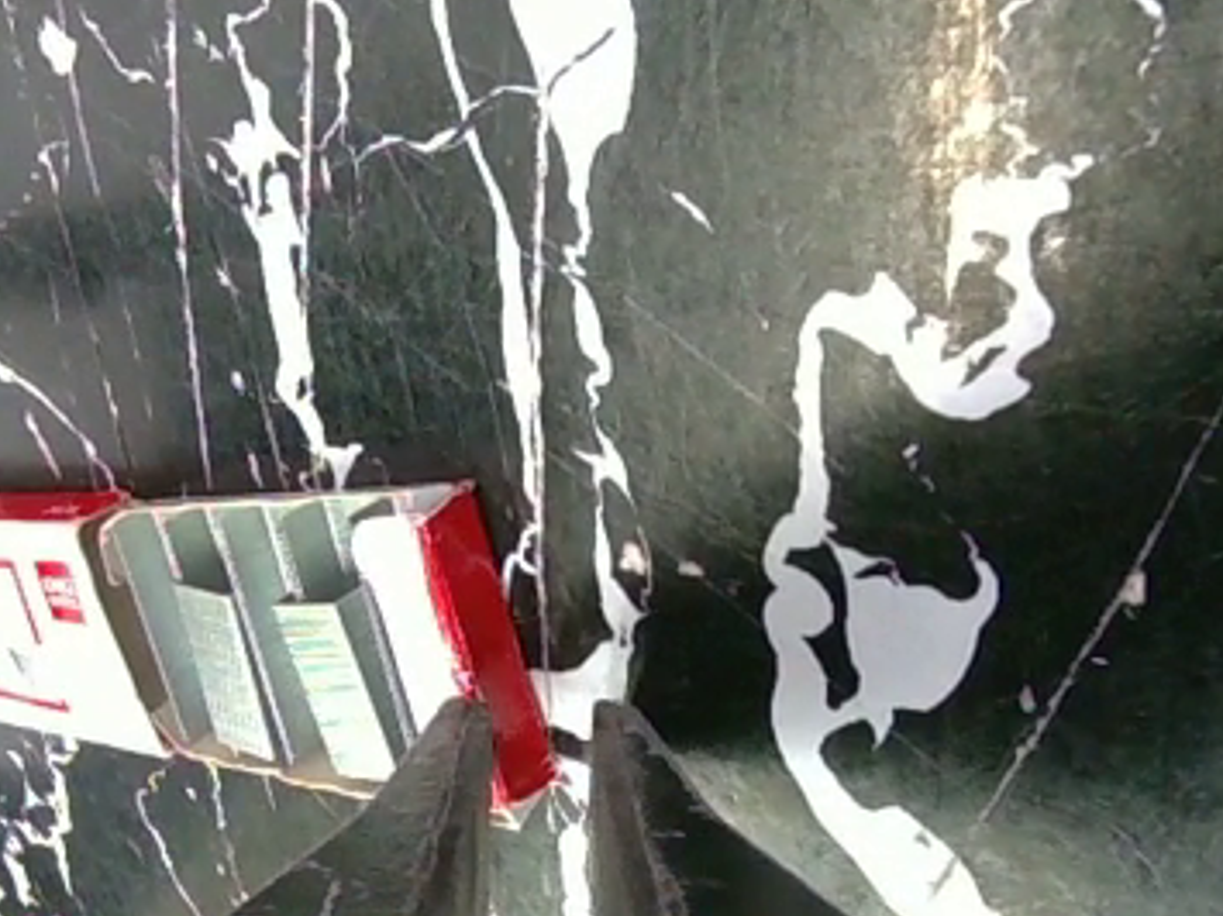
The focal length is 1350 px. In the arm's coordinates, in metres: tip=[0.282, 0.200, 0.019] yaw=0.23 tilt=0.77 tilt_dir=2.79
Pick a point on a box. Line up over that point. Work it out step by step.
Box: pixel (284, 635)
Spot straight below the gripper: (595, 702)
Error right in the image ≈ -0.044 m
Error up in the image ≈ -0.003 m
Image right, in the arm's axes = (cos(yaw), sin(yaw)) = (cos(0.23), sin(0.23)) = (0.974, 0.228)
Image up, in the arm's axes = (-sin(yaw), cos(yaw)) = (-0.228, 0.974)
Move = error right × image right + error up × image up = -0.044 × (0.974, 0.228) + (-0.003) × (-0.228, 0.974) = (-0.042, -0.013) m
Goal = tip + move = (0.282, 0.200) + (-0.042, -0.013) = (0.240, 0.187) m
Distance to move = √((-0.042)² + (-0.013)²) = 0.044 m
Lined up before moving (within 0.02 m)? 0.044 ≥ 0.02, so no
